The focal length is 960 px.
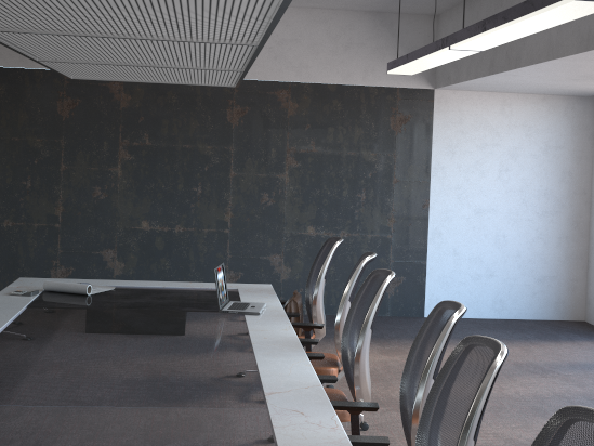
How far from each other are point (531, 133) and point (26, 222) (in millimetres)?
5618

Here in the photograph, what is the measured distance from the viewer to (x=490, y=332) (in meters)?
9.96

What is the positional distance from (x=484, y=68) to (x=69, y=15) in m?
5.47

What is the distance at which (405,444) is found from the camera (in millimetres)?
6040

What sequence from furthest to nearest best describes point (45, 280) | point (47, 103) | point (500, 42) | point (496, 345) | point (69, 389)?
point (47, 103)
point (45, 280)
point (500, 42)
point (69, 389)
point (496, 345)

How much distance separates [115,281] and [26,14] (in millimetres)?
3533

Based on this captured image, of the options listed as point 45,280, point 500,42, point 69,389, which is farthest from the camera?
point 45,280

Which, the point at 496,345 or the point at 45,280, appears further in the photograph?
the point at 45,280

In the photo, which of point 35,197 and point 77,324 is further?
point 35,197

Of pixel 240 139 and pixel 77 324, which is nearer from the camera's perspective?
pixel 77 324

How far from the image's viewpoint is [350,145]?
34.5 ft

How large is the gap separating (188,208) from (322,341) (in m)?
2.28

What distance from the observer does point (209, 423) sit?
3687 millimetres

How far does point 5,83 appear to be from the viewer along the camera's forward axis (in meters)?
10.1

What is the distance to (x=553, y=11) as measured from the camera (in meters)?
4.14

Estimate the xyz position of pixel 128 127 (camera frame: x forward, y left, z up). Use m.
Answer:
(10.27, 1.81, 1.03)

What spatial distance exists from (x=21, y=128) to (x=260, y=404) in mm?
6982

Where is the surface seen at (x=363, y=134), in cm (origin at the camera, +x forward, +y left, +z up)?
(1052, -73, 97)

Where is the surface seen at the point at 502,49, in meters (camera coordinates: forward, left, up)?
(8.18, -1.77, 1.50)

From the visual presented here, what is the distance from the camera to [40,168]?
402 inches

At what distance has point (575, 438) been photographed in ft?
7.93

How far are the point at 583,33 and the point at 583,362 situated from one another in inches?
137

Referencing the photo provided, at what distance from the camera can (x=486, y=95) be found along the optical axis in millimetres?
10621
